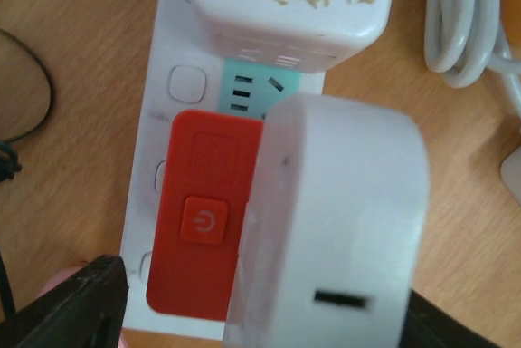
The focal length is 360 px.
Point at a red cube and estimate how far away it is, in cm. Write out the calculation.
Pixel: (203, 217)
Edges: (186, 315), (219, 114)
Span in the image = sqrt((219 - 186)^2 + (315 - 114)^2) = 204 px
Actual span ≈ 5.7 cm
Depth = focal length * actual span / span in the image = 360 * 5.7 / 204 = 10.1 cm
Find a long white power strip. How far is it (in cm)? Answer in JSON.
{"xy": [157, 125], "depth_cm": 15.5}
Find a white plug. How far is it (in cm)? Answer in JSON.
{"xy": [334, 235], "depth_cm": 4.5}
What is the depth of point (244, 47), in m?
0.124
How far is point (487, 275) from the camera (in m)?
0.198
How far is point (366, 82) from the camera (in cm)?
18.7
